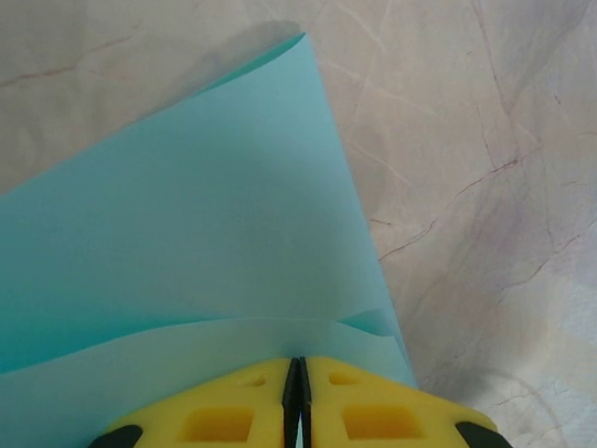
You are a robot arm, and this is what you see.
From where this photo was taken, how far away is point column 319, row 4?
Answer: ~2.7 in
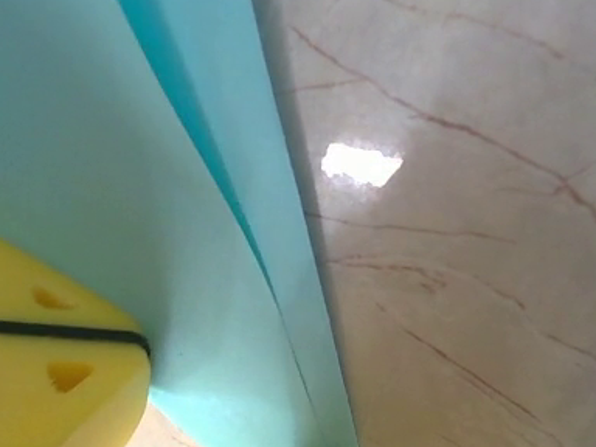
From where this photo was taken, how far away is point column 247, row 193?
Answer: ~2.6 in
